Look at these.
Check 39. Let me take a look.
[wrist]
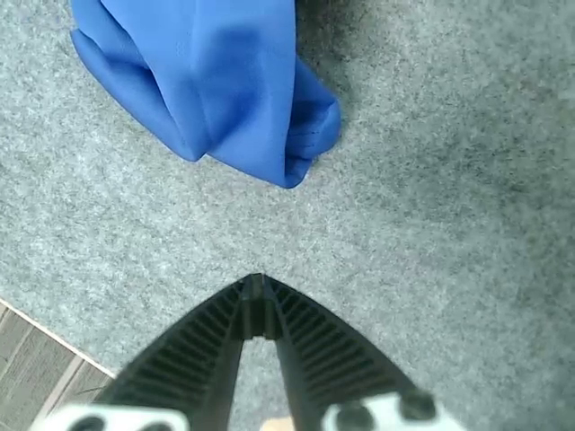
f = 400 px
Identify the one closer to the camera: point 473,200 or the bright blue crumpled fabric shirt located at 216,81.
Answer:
The bright blue crumpled fabric shirt located at 216,81, it seems.
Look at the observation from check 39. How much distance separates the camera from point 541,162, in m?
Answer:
Somewhere near 0.222 m.
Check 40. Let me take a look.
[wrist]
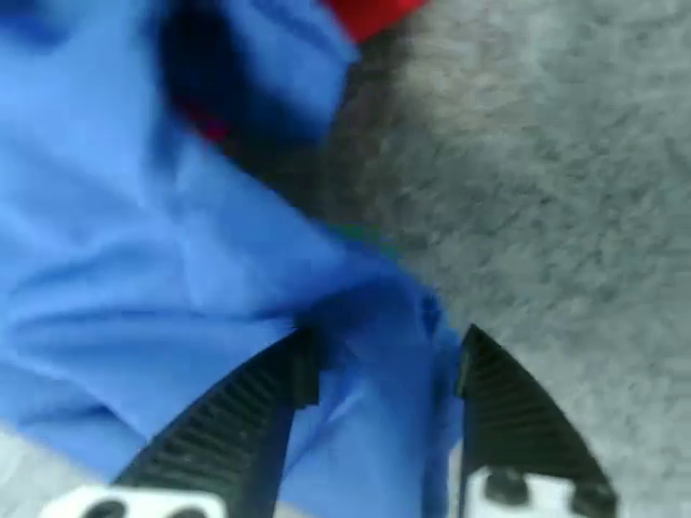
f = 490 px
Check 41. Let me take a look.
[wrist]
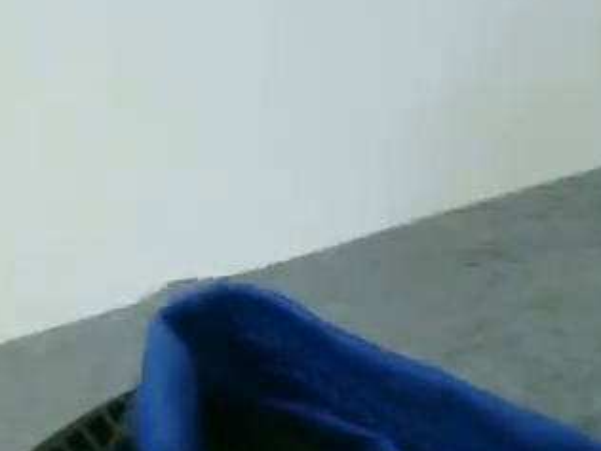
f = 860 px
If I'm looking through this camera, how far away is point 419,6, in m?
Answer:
I'd say 0.449 m.
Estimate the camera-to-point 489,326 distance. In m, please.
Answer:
Around 0.463 m.
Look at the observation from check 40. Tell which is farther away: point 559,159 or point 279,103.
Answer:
Point 559,159 is farther.
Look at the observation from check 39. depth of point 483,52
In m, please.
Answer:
Around 0.213 m.
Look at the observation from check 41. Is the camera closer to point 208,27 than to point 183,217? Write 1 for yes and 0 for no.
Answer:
1
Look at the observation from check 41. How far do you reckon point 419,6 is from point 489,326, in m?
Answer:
roughly 0.170 m
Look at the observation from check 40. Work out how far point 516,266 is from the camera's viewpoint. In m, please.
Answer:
About 0.134 m.
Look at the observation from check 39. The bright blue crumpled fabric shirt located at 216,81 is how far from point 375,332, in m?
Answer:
Around 0.171 m, point to point.
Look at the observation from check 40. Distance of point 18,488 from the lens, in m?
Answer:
It's roughly 0.180 m from the lens.
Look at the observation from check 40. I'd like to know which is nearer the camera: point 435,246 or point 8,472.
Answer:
Point 435,246 is nearer.
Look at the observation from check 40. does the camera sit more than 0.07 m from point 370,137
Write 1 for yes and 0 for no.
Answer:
1
